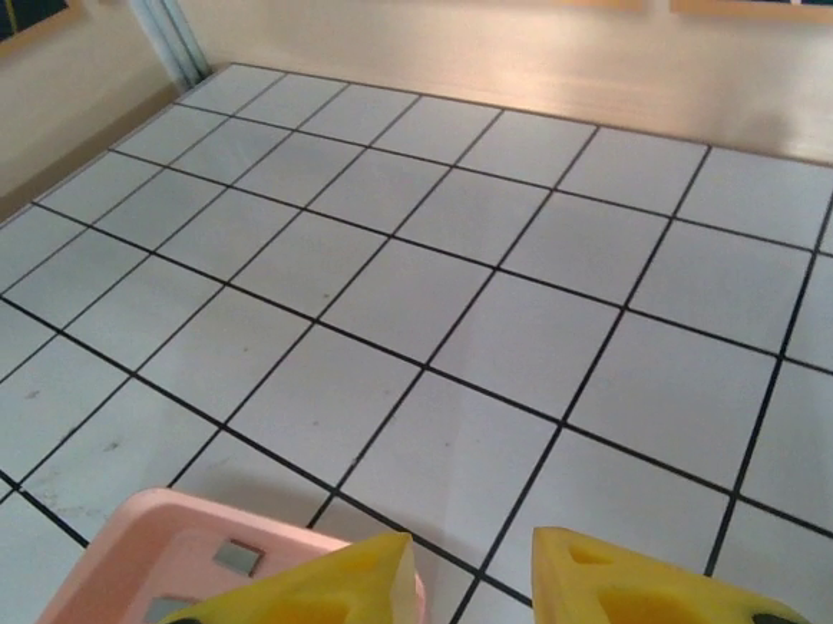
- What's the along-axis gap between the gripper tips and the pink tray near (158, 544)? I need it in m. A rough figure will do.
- Close to 0.17 m.
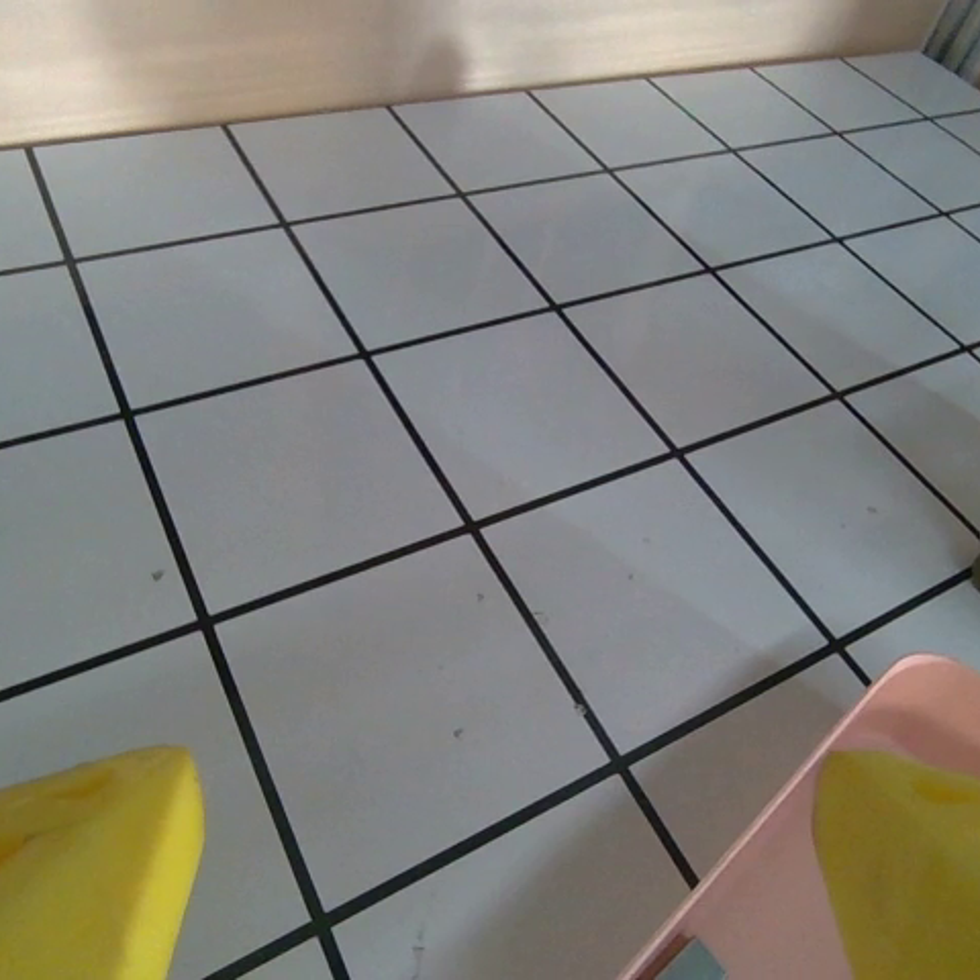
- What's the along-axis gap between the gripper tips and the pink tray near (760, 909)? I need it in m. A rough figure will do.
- Close to 0.09 m.
